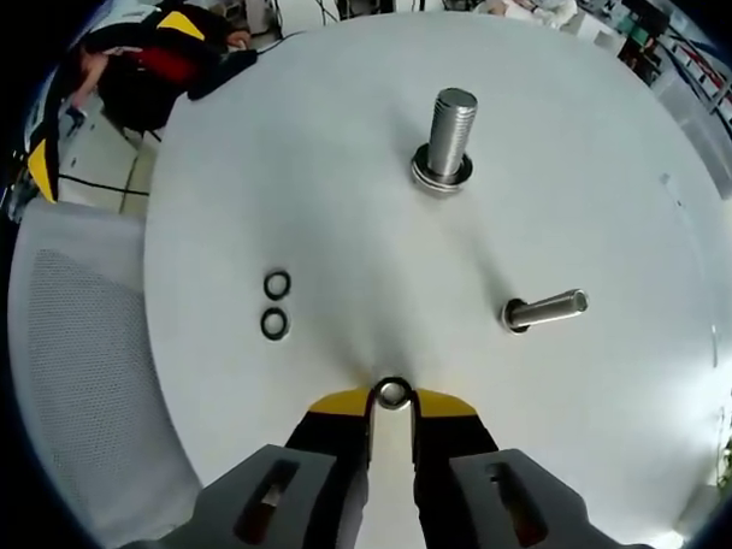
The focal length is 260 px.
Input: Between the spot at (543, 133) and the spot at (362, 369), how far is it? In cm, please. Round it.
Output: Roughly 24cm.
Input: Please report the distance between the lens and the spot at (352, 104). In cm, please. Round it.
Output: Roughly 18cm.
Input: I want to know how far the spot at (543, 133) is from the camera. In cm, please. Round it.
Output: Roughly 16cm.
